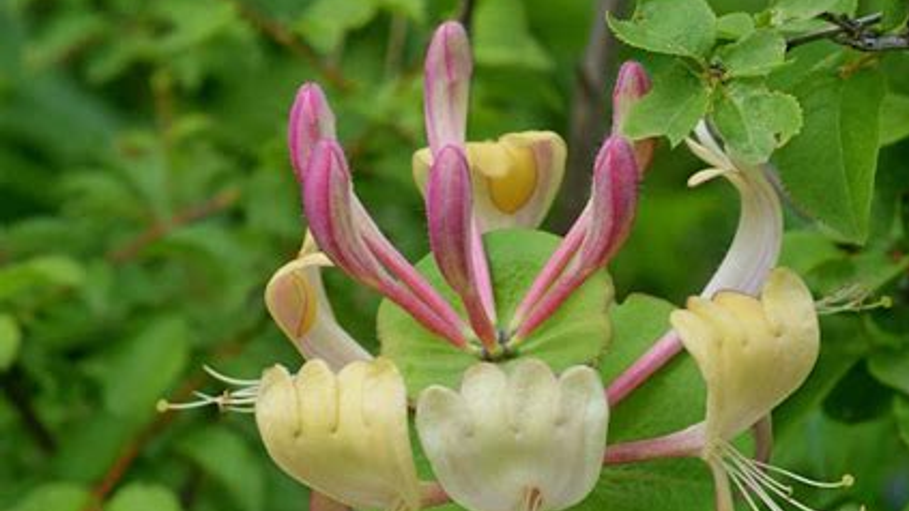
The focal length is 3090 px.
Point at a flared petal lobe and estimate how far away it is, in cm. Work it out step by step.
Pixel: (516, 436)
Opposite edges: (422, 443), (607, 428)
Apparent size = √((607 − 422)² + (443 − 428)²) = 186 px
Actual size ≈ 1.5 cm
Depth = focal length × actual size / apparent size = 3090 × 1.5 / 186 = 24.9 cm
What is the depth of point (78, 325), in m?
0.429
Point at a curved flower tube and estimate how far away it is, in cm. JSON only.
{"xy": [742, 402], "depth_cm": 26.1}
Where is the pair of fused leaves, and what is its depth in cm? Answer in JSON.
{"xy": [624, 492], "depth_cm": 27.9}
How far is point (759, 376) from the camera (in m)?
0.259
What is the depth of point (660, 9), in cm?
25.9
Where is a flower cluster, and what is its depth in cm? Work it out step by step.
Pixel: (506, 391)
Opposite edges: (203, 398), (815, 359)
Apparent size = √((815 − 203)² + (398 − 359)²) = 613 px
Actual size ≈ 5.2 cm
Depth = focal length × actual size / apparent size = 3090 × 5.2 / 613 = 26.2 cm
